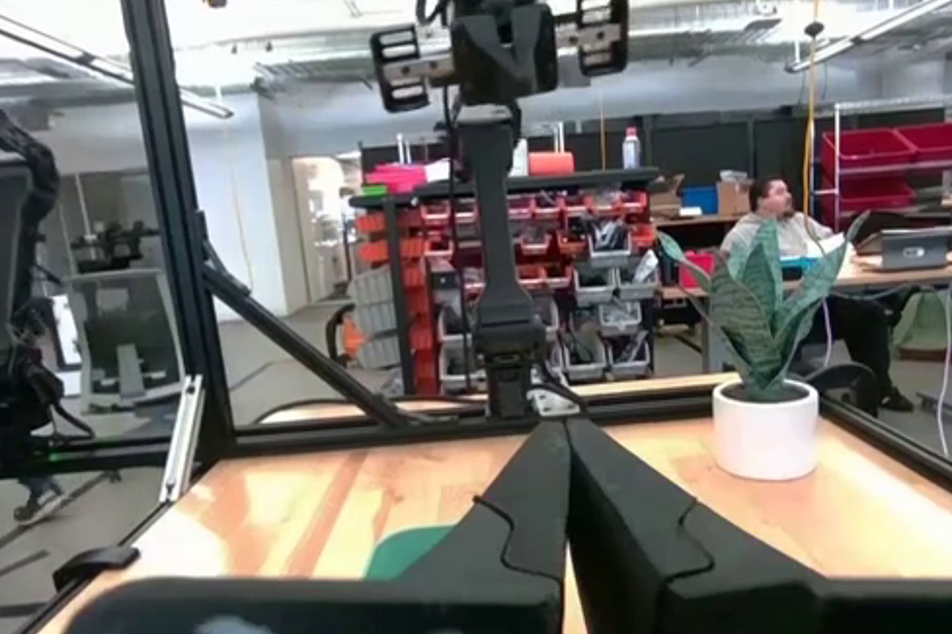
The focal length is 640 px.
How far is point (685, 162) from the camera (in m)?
4.149
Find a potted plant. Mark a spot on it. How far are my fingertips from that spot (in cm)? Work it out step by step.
Where the fingertips would meet: at (560, 445), depth ≈ 10.9 cm
Potted plant: at (759, 317), depth ≈ 56.6 cm
Ahead = object depth - fingertip depth = 56.6 - 10.9 = 45.7 cm
Right of the fingertips ≈ 22.2 cm
Down from the fingertips ≈ -3.7 cm
Total distance = sqrt(ahead^2 + right^2 + down^2) = sqrt(45.7^2 + 22.2^2 + (-3.7)^2) = 50.9 cm
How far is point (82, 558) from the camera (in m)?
0.536
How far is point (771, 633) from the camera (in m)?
0.040
